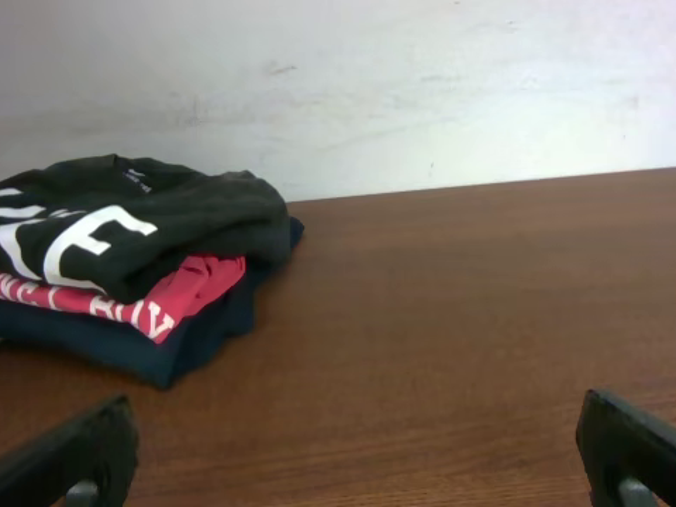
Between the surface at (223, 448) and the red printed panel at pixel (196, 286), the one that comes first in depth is the surface at (223, 448).
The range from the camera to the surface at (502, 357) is 0.343m.
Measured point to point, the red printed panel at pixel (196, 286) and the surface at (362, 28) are 0.363m apart.
